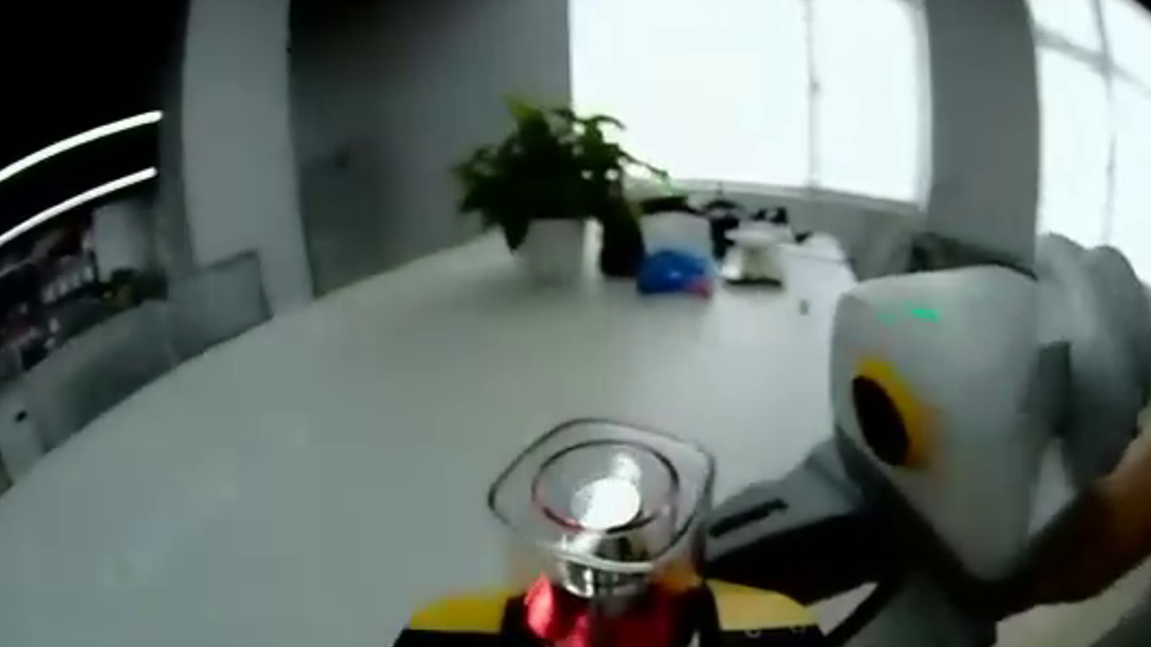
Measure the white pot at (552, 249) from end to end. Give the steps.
Real size ~ 11.6 cm
Edges: (520, 251), (583, 251)
Size in pixels = 583 - 520 = 63 px
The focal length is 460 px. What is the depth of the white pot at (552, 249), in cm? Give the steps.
Distance from the camera = focal length * real size / size in pixels = 460 * 11.6 / 63 = 84.7 cm
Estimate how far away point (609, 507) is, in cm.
8.9
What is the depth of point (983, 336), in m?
0.062
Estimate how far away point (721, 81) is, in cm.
170.1
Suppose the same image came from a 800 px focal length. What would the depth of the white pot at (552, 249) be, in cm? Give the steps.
Distance from the camera = focal length * real size / size in pixels = 800 * 11.6 / 63 = 147.3 cm
